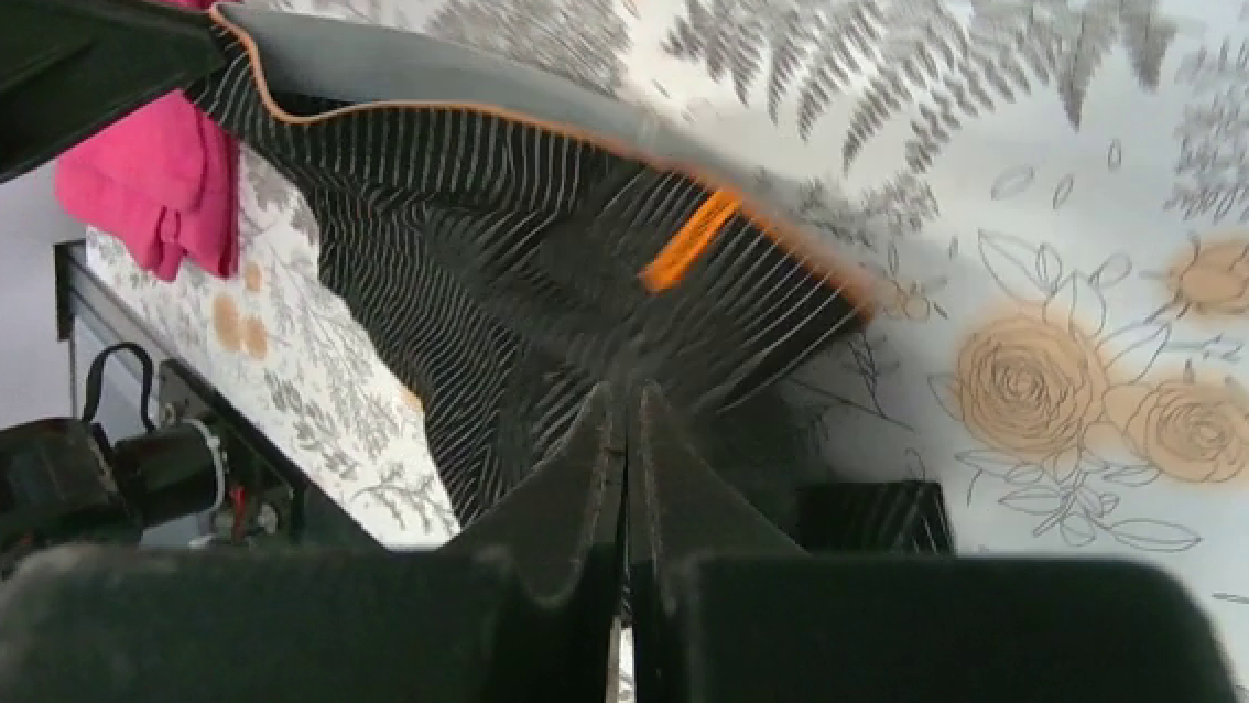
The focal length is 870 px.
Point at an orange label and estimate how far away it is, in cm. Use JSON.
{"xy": [688, 245], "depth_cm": 25.3}
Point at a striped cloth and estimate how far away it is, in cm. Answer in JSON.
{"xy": [604, 263], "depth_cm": 27.3}
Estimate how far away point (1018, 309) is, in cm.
24.1
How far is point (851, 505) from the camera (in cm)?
27.3
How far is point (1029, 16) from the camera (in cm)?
22.8
